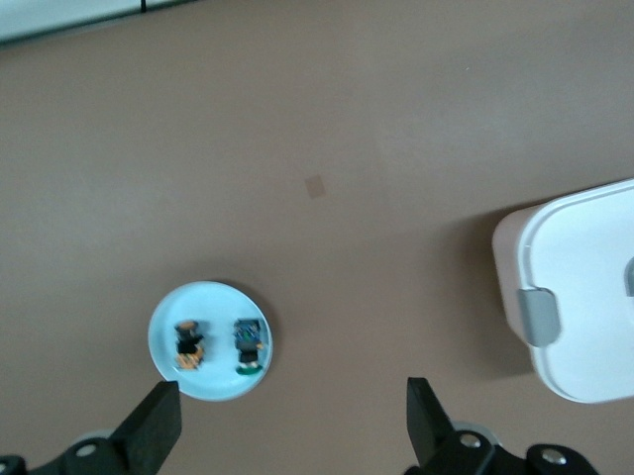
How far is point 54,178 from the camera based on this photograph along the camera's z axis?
563mm

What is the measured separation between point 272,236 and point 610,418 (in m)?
0.582

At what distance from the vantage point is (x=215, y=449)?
60.9 centimetres

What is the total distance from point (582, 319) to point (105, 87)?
675 mm

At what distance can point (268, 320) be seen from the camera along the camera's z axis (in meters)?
0.580

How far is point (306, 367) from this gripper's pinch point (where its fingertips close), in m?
0.442

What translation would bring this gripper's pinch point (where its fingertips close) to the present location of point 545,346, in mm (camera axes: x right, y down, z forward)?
(254, 52, 248)

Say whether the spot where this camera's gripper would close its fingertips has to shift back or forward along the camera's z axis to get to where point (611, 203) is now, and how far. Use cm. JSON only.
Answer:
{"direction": "forward", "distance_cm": 22.1}

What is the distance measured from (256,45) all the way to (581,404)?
71.5 centimetres

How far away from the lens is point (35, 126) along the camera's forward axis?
1.818 feet

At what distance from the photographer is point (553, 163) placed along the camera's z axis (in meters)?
0.537

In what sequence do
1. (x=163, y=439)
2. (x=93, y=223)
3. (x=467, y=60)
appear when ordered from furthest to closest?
1. (x=93, y=223)
2. (x=467, y=60)
3. (x=163, y=439)

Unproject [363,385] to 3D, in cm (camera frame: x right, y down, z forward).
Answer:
(6.6, 22.0, 58.7)

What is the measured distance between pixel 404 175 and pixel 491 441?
1.542 feet

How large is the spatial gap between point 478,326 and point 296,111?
41.2 cm

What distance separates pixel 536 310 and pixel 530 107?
295 millimetres

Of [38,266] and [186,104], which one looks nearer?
[186,104]

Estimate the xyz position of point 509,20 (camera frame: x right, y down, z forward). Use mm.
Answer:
(257, -302, 517)

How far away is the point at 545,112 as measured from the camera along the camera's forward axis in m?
0.529

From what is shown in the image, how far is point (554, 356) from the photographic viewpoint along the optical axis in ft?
1.352

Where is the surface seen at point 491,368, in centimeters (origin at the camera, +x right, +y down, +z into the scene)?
(26.0, 19.2, 57.8)

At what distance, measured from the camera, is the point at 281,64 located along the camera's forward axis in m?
0.533

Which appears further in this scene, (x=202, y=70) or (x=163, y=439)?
(x=202, y=70)

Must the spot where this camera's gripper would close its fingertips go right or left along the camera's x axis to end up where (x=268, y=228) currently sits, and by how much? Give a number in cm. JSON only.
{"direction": "left", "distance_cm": 6.5}

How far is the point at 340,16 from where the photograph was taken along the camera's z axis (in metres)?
0.523

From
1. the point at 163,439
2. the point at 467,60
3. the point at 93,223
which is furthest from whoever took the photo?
the point at 93,223
